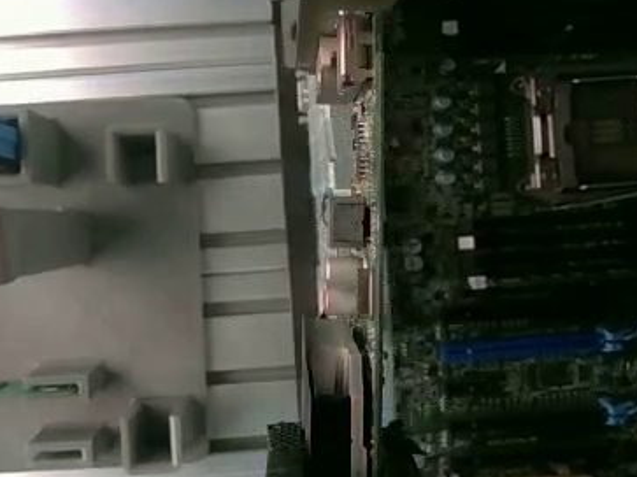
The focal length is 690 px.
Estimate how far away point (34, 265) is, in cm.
30.2
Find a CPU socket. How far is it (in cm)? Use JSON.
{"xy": [608, 123], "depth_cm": 38.2}
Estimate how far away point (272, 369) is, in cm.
40.3
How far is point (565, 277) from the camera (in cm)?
38.4
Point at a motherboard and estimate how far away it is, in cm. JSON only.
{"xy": [618, 221], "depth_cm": 38.4}
